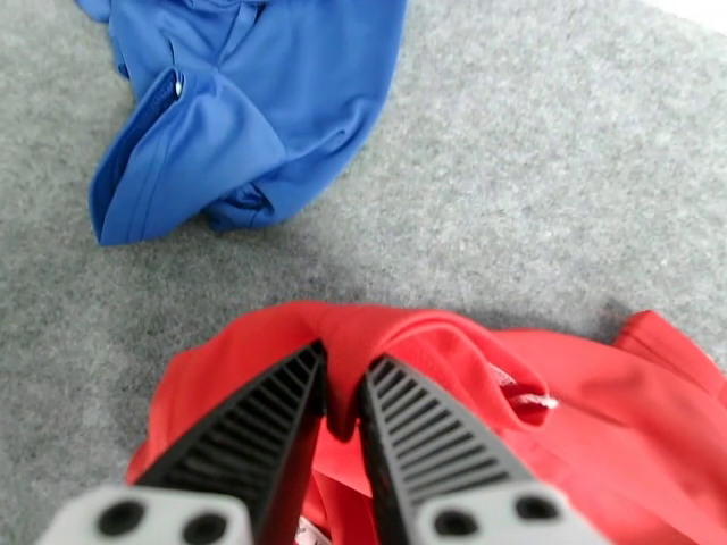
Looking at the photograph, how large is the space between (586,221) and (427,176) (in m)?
0.098

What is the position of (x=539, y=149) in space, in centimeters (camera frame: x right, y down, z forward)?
(11.1, -7.1, 31.5)

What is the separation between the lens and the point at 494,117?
31.7 centimetres

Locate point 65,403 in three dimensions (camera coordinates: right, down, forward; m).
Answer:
(-0.135, 0.063, 0.241)

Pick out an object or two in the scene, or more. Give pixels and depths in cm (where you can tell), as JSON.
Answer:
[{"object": "red shirt", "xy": [432, 341]}, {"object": "blue shirt", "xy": [237, 103], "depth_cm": 27.8}]

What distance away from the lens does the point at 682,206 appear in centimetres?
31.6

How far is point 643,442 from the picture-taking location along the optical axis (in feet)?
0.702

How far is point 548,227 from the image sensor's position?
301mm

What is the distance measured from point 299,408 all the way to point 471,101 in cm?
26.5

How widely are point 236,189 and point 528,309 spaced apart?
16.9 cm

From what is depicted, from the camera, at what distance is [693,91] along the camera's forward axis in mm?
342

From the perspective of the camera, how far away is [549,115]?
32.2cm

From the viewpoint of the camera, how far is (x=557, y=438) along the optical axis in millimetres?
207

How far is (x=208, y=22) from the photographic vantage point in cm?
30.7

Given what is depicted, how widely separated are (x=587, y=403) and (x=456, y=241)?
0.110 m
